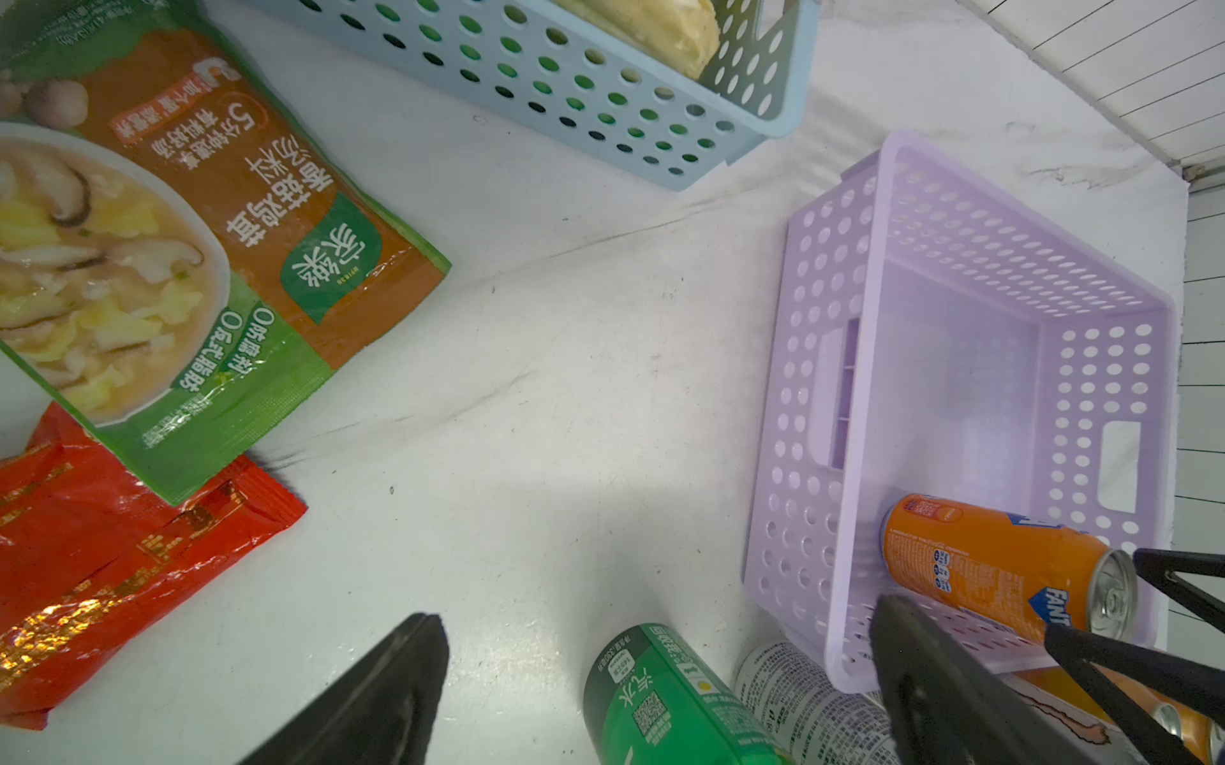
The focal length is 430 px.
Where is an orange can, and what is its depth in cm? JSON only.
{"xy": [1023, 572], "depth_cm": 22.8}
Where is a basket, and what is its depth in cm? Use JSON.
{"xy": [972, 362], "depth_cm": 36.0}
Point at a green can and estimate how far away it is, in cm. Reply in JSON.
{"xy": [661, 710], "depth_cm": 18.1}
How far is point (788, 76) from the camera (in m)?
0.183
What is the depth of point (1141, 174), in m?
0.485
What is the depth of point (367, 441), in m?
0.190
